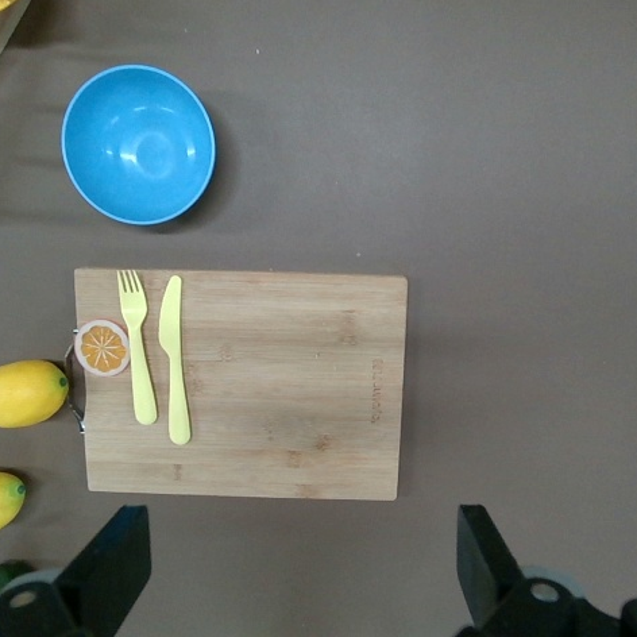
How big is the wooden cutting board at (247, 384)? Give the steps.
Real size ≈ 32.6 cm
Opposite edges: (86, 380), (402, 388)
Size in pixels = sqrt((402 - 86)^2 + (388 - 380)^2) = 316 px
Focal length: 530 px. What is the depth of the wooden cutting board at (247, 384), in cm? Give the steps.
Distance from the camera = focal length * real size / size in pixels = 530 * 32.6 / 316 = 54.7 cm
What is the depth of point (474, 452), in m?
0.56
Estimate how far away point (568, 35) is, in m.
0.49
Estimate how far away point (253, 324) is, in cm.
52.7
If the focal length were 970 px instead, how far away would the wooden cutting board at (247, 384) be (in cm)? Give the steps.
Distance from the camera = focal length * real size / size in pixels = 970 * 32.6 / 316 = 100.1 cm
